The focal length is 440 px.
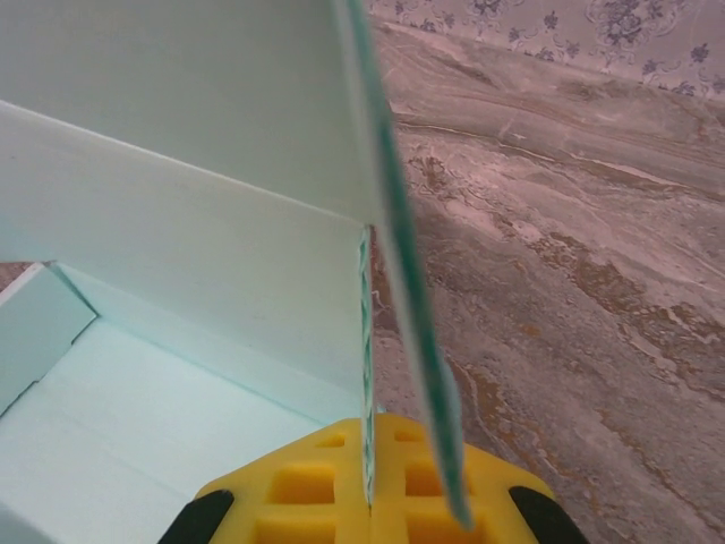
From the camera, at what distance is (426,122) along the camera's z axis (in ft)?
1.024

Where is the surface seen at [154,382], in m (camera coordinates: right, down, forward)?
(-0.086, 0.045, 0.181)

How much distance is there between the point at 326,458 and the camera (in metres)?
0.073

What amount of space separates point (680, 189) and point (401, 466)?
287 millimetres

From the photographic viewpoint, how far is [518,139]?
30.0 cm

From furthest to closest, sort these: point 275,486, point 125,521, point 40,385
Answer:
point 40,385
point 125,521
point 275,486

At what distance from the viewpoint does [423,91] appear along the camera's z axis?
0.336 metres

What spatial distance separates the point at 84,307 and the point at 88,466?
64 millimetres

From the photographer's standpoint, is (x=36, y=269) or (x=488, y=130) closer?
(x=36, y=269)

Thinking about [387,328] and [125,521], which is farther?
[387,328]

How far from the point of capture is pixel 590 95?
1.090 feet

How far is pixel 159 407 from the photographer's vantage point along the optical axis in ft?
0.577

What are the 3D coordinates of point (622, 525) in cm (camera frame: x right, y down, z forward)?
(9.6, 9.4, 16.2)

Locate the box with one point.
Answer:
[171,227]

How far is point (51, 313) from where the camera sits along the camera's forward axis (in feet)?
0.584

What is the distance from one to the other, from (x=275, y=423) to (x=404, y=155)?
0.622ft

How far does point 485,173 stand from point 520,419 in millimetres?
156

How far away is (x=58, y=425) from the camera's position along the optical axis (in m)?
0.173
